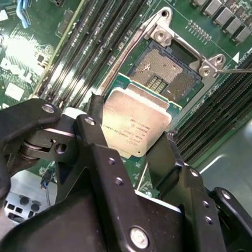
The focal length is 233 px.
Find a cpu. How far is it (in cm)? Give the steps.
Position in the image: (137, 120)
Opposite edges: (104, 104), (160, 135)
Size in the image = √((160 - 104)² + (135 - 104)²) = 64 px
Real size ≈ 4.1 cm
Distance = focal length · real size / size in the image = 233 · 4.1 / 64 = 14.9 cm
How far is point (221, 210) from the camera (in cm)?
10.8
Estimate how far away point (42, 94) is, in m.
0.19
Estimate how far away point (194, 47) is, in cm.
17.5
